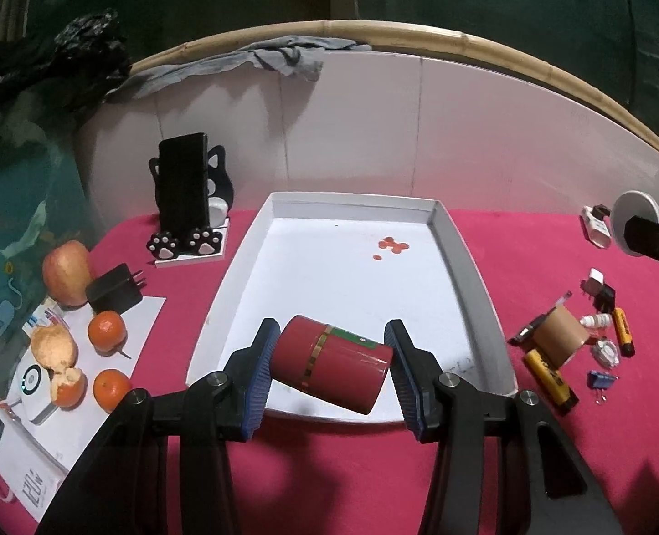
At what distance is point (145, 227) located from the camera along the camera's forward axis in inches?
15.87

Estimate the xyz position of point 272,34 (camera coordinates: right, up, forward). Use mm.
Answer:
(-81, 326, 288)

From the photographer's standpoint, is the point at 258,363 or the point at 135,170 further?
the point at 135,170

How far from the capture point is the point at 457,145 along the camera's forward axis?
379 millimetres

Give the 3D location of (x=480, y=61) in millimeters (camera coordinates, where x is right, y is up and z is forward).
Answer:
(248, 336, 318)

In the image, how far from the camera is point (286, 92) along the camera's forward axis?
32.9cm

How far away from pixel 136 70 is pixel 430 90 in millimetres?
460

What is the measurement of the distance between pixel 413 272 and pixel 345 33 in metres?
0.35

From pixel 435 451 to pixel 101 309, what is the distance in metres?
0.36

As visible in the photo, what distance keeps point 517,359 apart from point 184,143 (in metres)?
0.47

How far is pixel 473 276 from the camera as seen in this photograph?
272 millimetres

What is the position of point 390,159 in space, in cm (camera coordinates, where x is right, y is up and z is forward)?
(9.3, 16.3, 39.5)

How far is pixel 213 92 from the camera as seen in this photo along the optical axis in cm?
31.7

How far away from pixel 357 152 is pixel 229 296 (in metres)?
0.27

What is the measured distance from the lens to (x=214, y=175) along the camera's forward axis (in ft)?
1.18

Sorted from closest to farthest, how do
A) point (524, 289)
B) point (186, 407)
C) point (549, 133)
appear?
1. point (186, 407)
2. point (524, 289)
3. point (549, 133)

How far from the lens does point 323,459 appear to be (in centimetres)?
16.9

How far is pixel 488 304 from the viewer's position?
0.23 meters

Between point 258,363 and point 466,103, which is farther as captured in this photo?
point 466,103

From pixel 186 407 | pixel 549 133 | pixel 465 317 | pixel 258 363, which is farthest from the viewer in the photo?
pixel 549 133

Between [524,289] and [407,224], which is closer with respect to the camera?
[524,289]

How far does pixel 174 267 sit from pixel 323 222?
0.723 ft

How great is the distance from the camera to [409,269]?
12.94 inches
